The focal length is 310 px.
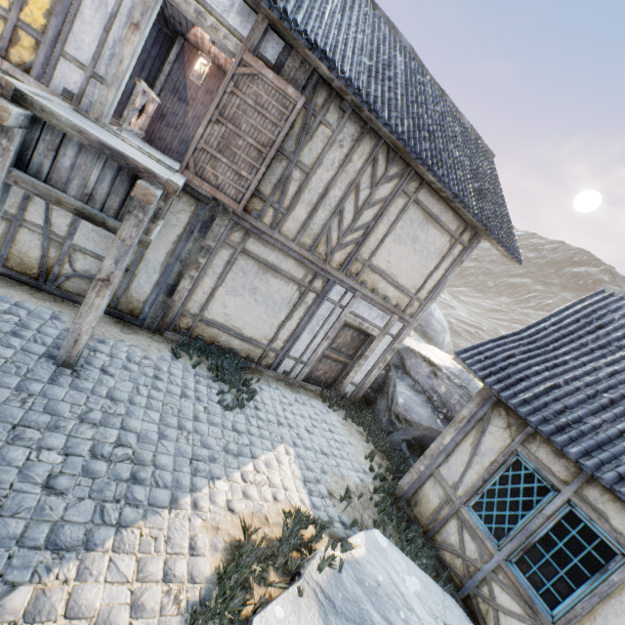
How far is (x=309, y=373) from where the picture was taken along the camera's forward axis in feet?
27.2

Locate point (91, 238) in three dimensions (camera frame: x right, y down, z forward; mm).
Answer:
(-3896, -1299, 5504)

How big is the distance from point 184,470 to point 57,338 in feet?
9.52

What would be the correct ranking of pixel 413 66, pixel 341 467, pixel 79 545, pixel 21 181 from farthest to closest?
pixel 413 66 > pixel 341 467 > pixel 21 181 > pixel 79 545

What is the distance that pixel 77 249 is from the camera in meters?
5.49

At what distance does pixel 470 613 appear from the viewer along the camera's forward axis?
4.69 meters

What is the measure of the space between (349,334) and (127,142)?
6.05 m

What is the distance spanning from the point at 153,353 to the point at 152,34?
9146 millimetres

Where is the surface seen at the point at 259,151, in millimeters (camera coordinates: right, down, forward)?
(-920, -2777, 5402)

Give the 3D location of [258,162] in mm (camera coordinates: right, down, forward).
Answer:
(-946, -2616, 5453)

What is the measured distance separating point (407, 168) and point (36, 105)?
606 centimetres

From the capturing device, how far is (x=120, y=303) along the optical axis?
240 inches

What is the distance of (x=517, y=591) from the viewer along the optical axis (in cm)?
442

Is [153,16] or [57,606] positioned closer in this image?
[57,606]

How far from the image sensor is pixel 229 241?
6227 millimetres

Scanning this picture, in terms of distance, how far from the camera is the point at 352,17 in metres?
6.22

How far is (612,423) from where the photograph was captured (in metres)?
4.44

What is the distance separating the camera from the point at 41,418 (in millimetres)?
3664

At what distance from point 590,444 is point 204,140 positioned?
290 inches

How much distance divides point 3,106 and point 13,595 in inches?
165

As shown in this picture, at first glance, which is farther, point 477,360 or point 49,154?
point 477,360

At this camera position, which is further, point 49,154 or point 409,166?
point 409,166

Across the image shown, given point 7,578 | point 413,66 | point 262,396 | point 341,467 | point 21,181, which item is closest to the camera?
point 7,578
